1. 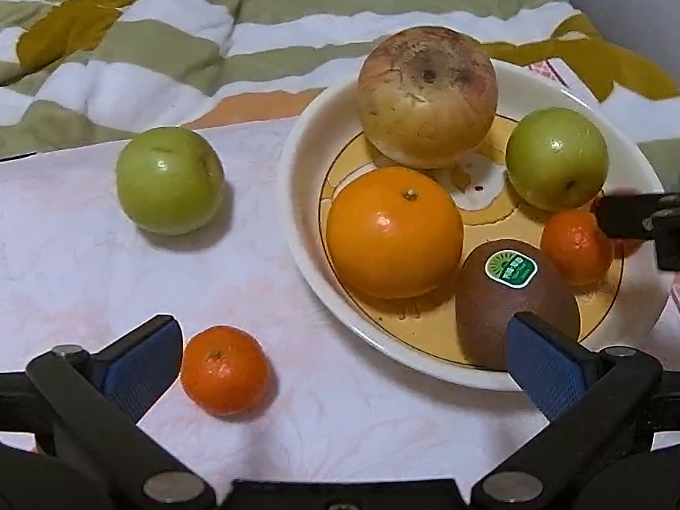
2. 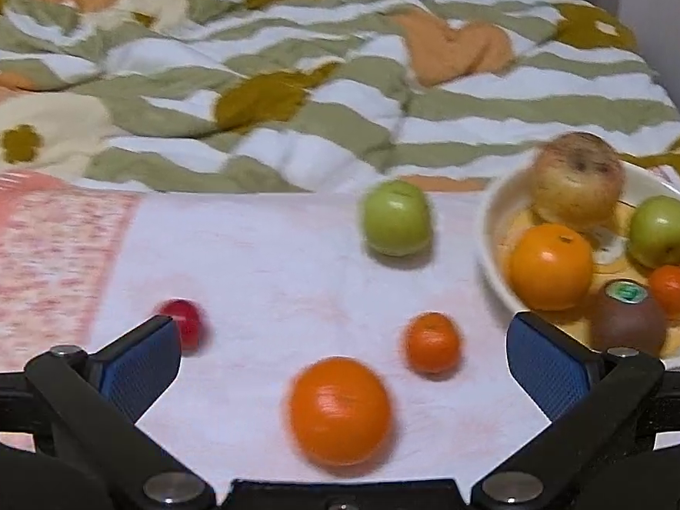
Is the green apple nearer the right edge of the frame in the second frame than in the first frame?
yes

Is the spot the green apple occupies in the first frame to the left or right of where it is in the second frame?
left

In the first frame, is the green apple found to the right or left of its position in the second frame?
left

